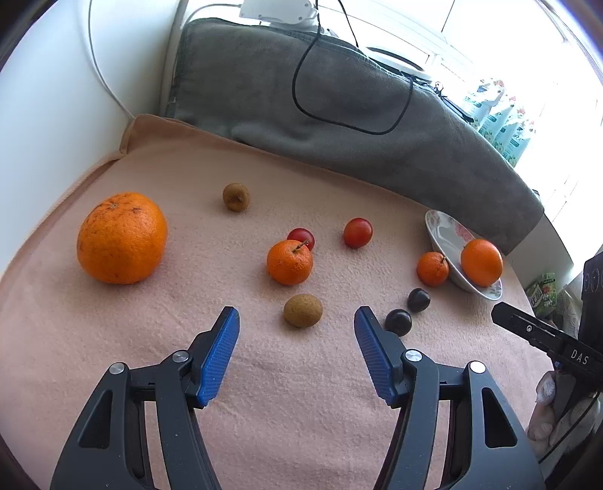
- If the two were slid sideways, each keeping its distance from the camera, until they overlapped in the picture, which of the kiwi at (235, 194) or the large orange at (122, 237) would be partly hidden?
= the kiwi
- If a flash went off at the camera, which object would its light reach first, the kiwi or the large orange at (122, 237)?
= the large orange
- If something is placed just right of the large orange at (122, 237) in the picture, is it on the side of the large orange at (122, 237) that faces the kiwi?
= yes
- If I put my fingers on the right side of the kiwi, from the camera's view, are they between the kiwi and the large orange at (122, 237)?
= no
